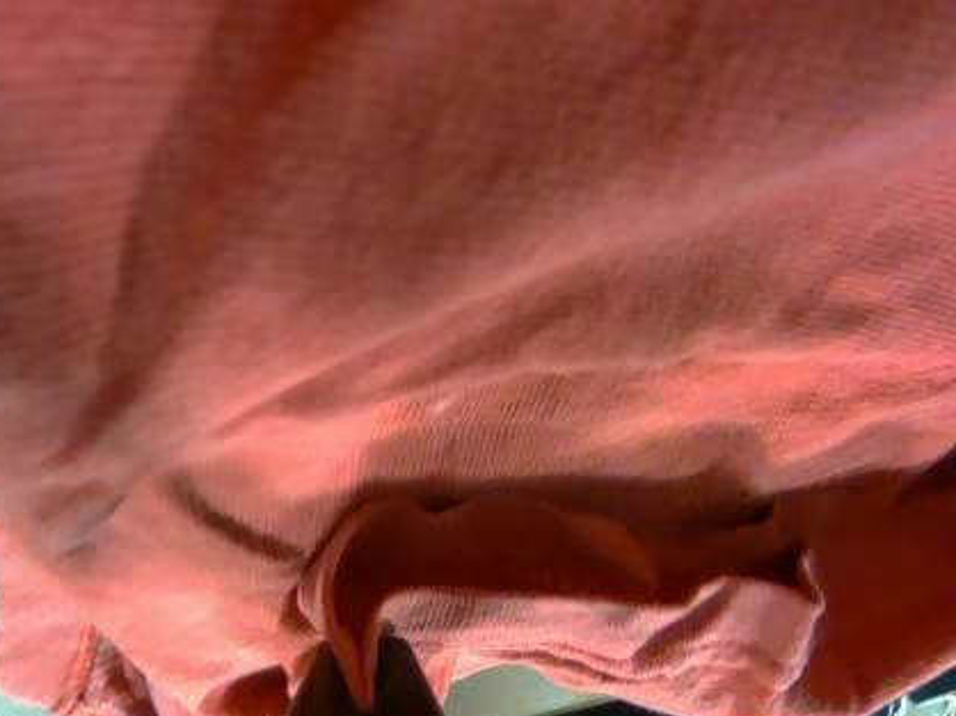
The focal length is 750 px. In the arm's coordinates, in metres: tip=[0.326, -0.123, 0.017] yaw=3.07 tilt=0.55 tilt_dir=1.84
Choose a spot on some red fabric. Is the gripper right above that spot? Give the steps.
Red fabric: pixel (520, 328)
Spot straight below the gripper: (352, 614)
Error right in the picture ≈ 0.019 m
Error up in the picture ≈ 0.042 m
Picture right, in the arm's axes = (cos(yaw), sin(yaw)) = (cos(3.07), sin(3.07)) = (-0.997, 0.072)
Picture up, in the arm's axes = (-sin(yaw), cos(yaw)) = (-0.072, -0.997)
Move = error right × picture right + error up × picture up = 0.019 × (-0.997, 0.072) + 0.042 × (-0.072, -0.997) = (-0.022, -0.041) m
New position = tip + move = (0.326, -0.123) + (-0.022, -0.041) = (0.304, -0.164) m
Length of the move = √((-0.022)² + (-0.041)²) = 0.047 m
Lined up (within 0.02 m)? 0.047 ≥ 0.02, so no
